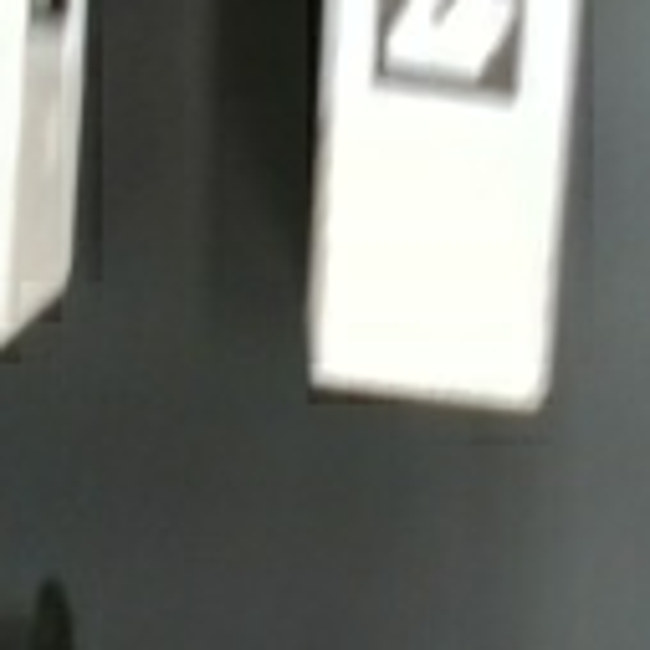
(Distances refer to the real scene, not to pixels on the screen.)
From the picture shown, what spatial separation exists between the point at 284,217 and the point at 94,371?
1.30 inches

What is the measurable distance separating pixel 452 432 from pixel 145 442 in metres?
0.051

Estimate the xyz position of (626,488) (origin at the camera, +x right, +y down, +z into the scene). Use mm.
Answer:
(53, 16, 141)

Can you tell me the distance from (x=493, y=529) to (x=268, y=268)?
0.046 metres

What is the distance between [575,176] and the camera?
132mm

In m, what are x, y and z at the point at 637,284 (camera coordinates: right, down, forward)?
(0.053, -0.004, 0.136)

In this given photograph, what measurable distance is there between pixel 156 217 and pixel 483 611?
67 millimetres

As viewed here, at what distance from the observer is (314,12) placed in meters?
0.125

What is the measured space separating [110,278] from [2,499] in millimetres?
27

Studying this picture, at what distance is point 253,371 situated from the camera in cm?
13.3

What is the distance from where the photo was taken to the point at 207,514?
13.5 centimetres

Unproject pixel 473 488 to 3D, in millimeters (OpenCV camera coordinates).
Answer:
(25, 16, 138)

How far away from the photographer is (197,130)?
12.6 centimetres

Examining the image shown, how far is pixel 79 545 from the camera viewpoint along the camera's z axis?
0.135 meters

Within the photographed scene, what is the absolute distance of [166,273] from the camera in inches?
5.10

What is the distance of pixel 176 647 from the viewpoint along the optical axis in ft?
0.453

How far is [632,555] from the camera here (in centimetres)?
14.2
